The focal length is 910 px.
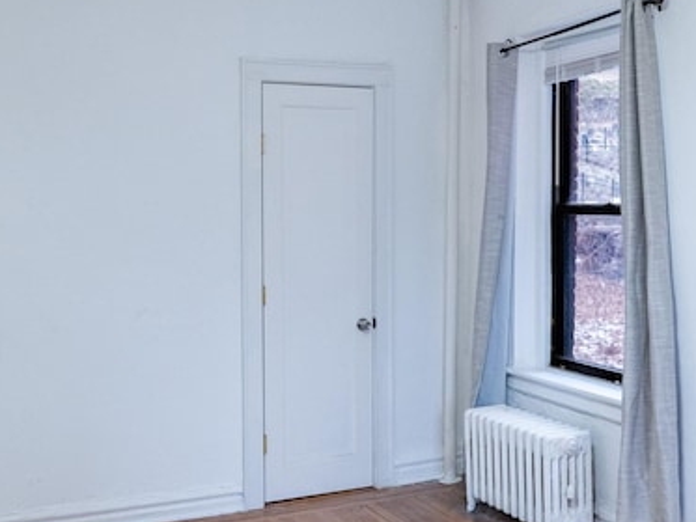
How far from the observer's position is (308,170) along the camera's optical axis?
438 centimetres

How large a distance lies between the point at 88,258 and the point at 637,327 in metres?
2.30

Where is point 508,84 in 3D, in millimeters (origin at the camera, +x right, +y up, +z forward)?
(750, 826, 4277)

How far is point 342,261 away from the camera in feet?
14.7

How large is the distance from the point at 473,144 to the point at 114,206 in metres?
1.83

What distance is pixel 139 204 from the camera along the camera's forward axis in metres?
4.05

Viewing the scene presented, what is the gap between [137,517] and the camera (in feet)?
13.4

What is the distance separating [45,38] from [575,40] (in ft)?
7.50

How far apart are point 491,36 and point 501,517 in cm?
230

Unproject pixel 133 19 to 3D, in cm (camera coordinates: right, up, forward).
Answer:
(-95, 107, 399)

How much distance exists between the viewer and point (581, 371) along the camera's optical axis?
4296mm

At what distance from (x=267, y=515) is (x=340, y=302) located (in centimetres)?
106

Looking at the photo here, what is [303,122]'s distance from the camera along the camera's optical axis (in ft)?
14.3

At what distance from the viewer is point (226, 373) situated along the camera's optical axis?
4.25m

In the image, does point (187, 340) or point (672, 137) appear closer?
point (672, 137)

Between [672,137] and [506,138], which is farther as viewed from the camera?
[506,138]

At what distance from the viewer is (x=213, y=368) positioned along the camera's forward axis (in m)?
4.23

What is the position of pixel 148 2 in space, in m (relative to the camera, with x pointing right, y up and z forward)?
(-0.89, 1.15, 4.01)

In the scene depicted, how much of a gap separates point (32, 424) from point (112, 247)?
84cm

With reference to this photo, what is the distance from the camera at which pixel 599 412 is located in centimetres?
391
